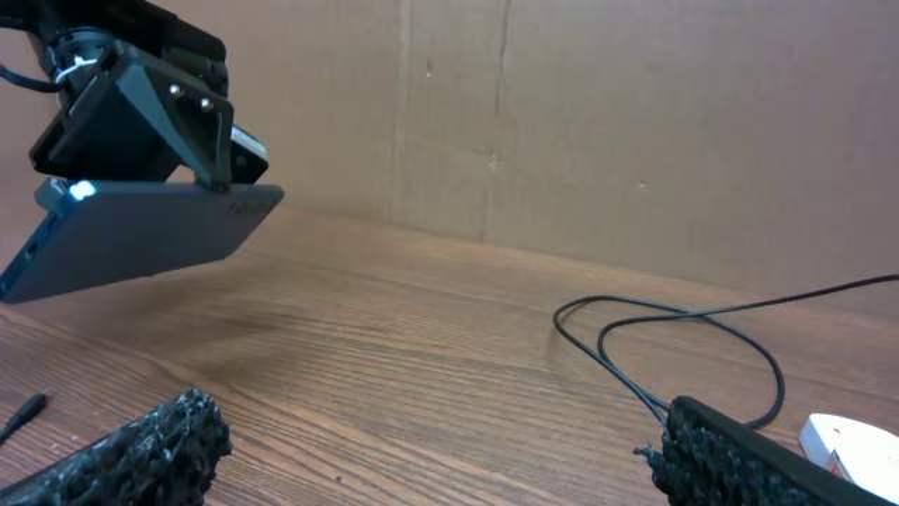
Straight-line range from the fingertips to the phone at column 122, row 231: 223 millimetres.
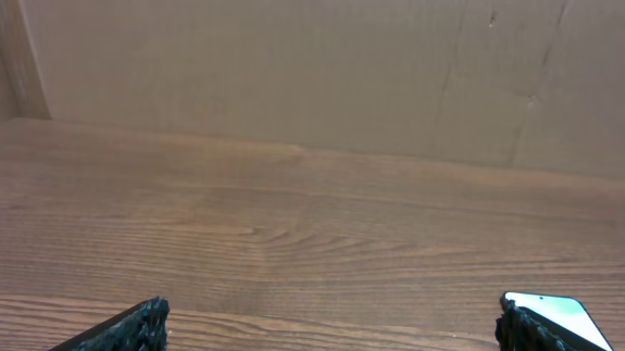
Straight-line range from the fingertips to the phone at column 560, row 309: 312 millimetres.
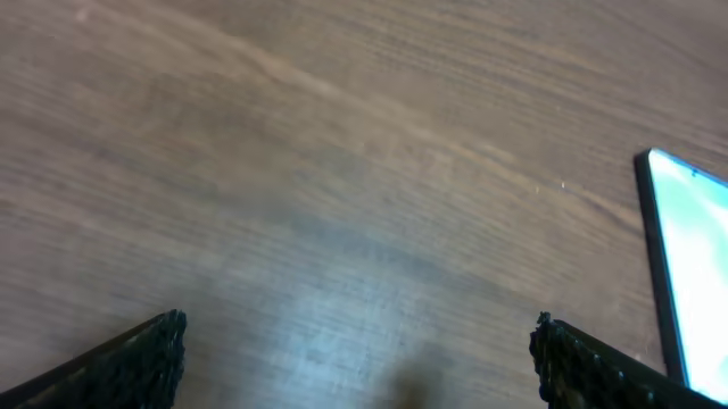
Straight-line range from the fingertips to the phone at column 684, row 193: 224 millimetres.
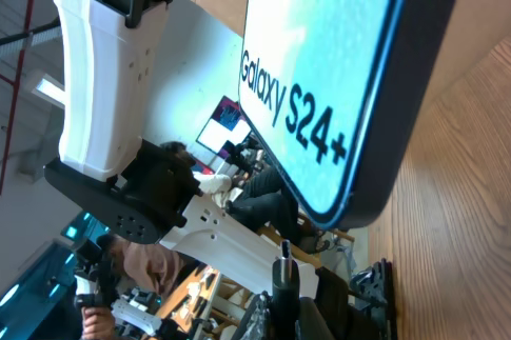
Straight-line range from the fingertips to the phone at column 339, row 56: 71 millimetres.
